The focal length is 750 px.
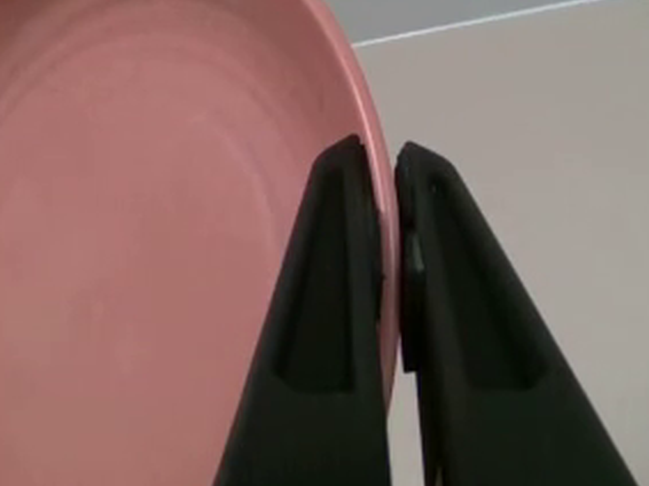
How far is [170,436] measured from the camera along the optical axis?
150 mm

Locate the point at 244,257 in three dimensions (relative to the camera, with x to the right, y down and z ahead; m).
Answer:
(-0.016, 0.003, 0.145)

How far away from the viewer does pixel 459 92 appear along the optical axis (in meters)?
0.634

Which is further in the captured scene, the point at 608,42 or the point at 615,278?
the point at 608,42

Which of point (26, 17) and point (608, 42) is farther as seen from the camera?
point (608, 42)

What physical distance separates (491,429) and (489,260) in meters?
0.026

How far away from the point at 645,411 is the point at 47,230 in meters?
0.312

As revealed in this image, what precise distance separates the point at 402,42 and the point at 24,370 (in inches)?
24.55

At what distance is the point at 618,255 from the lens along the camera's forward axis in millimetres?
449

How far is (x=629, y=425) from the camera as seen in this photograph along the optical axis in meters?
0.374

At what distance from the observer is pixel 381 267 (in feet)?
0.338

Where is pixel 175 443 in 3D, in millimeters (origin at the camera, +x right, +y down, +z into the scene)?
(-29, 39, 149)

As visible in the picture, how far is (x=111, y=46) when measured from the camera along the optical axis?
0.165 m

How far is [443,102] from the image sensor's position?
0.635 metres

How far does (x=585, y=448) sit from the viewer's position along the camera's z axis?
7.4 cm

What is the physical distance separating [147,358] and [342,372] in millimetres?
81

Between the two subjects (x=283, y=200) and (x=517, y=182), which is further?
(x=517, y=182)

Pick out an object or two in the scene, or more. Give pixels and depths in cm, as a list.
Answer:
- plate (108, 253): 16.4 cm
